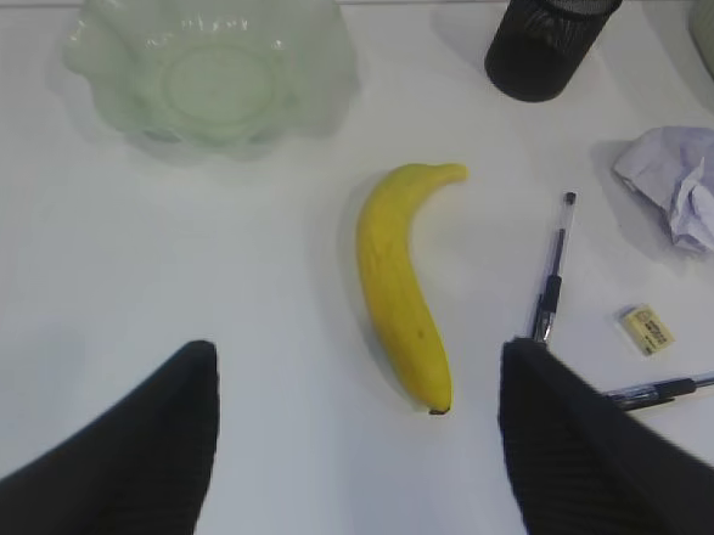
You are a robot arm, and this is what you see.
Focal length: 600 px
1. How far is it, along the gripper's heading, from the fingertips to the banana?
A. 11 cm
B. 25 cm
B. 25 cm
2. Along the approach direction, how far is the pen at pixel (547, 299) past the fingertips?
A. 30 cm
B. 94 cm
C. 17 cm
D. 53 cm
A. 30 cm
3. Relative to my gripper, is the banana on the left or the right?
A. right
B. left
A. right
